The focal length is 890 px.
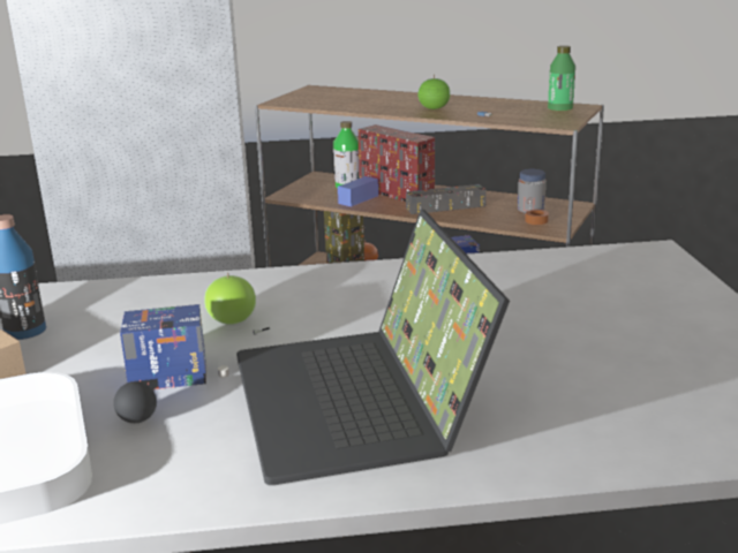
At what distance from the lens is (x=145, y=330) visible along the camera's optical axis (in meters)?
1.242

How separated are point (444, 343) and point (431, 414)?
9.3 centimetres

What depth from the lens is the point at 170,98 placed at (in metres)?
2.187

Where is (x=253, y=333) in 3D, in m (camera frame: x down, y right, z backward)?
(0.092, -0.187, -1.429)

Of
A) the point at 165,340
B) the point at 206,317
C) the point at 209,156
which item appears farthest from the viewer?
the point at 209,156

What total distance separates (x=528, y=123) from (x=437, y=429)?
93.9cm

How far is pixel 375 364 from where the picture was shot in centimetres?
130.2

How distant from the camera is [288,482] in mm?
1063

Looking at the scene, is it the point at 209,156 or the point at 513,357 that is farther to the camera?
the point at 209,156

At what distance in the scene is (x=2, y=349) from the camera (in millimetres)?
1273

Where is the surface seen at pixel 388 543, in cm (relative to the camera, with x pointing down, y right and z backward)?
(62.9, 4.5, -209.3)

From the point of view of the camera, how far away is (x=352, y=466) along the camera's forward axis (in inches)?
42.37

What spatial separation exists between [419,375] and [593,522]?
3.711ft

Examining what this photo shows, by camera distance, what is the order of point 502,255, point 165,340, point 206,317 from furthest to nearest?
point 502,255, point 206,317, point 165,340

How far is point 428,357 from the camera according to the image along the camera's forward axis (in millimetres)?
1204

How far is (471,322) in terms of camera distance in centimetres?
110.5

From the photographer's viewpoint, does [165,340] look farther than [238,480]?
Yes

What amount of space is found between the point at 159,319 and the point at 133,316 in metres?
0.044

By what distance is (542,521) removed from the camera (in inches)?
84.65

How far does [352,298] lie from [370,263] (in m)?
0.165

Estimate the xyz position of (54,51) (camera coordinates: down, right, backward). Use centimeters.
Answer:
(-53.7, -74.8, -211.3)

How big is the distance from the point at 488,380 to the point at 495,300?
0.252m

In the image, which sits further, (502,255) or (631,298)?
(502,255)
